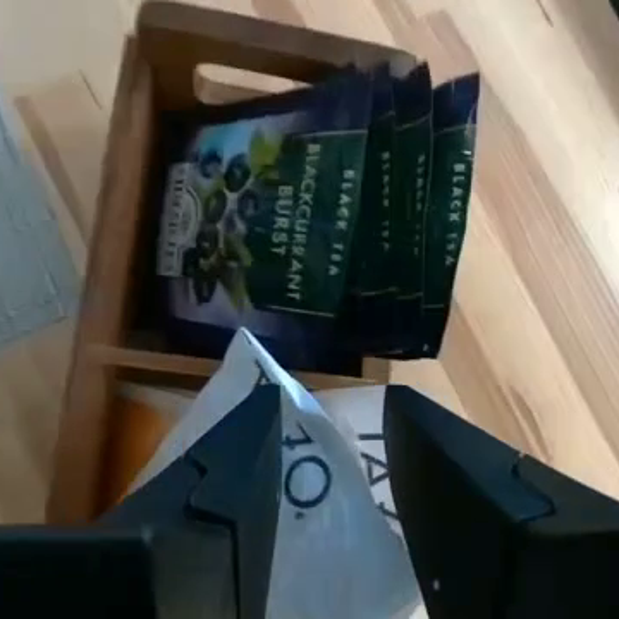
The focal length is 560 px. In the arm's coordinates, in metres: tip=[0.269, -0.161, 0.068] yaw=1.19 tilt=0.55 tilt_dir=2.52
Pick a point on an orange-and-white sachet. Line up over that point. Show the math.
Orange-and-white sachet: pixel (320, 473)
Spot straight below the gripper: (326, 407)
Error right in the picture: about -0.005 m
Error up in the picture: about -0.013 m
Picture right, in the arm's axes = (cos(yaw), sin(yaw)) = (cos(1.19), sin(1.19)) = (0.372, 0.928)
Picture up, in the arm's axes = (-sin(yaw), cos(yaw)) = (-0.928, 0.372)
Move = error right * picture right + error up * picture up = -0.005 * (0.372, 0.928) + (-0.013) * (-0.928, 0.372) = (0.010, -0.009) m
Target = tip + move = (0.269, -0.161) + (0.010, -0.009) = (0.279, -0.170) m
Distance to move = sqrt(0.010^2 + (-0.009)^2) = 0.013 m
Lined up before moving (within 0.02 m)? 0.013 < 0.02, so yes
